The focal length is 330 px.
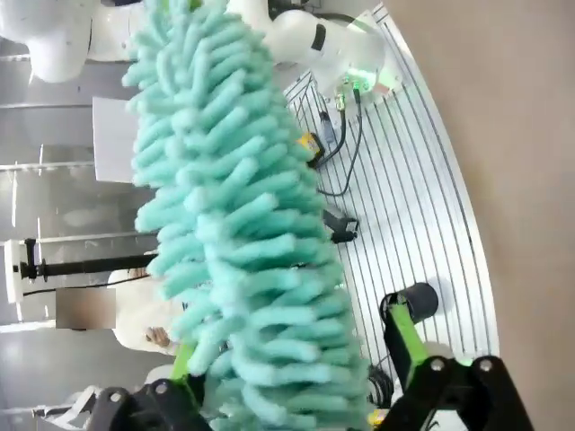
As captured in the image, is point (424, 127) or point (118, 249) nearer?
point (424, 127)

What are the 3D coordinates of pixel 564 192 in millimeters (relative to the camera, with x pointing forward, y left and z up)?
(297, -346, 37)

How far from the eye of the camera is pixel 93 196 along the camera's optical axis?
230.2cm

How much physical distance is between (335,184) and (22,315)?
239.5cm

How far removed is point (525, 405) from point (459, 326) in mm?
249

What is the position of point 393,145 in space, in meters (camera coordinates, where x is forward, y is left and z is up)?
(0.682, -0.234, 0.170)

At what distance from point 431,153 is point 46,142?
9.438ft

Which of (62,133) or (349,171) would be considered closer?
(349,171)

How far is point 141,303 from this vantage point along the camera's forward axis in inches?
60.66

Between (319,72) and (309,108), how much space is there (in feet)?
0.677

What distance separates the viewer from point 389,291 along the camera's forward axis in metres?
0.719

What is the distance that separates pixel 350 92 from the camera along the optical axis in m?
0.703

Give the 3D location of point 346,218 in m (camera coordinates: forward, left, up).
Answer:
(0.787, -0.144, 0.009)

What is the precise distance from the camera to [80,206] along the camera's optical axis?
7.295 feet

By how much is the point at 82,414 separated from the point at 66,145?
7.438ft

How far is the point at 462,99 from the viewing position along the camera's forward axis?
0.406 m

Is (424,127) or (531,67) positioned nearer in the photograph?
(531,67)

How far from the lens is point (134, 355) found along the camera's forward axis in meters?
2.103

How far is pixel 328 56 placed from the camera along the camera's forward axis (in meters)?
0.610

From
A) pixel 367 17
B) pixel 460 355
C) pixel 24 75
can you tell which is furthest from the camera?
pixel 24 75

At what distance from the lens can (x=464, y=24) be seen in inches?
14.76

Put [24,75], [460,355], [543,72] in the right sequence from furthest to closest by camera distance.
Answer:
[24,75]
[460,355]
[543,72]

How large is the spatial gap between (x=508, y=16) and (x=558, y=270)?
35.6 cm
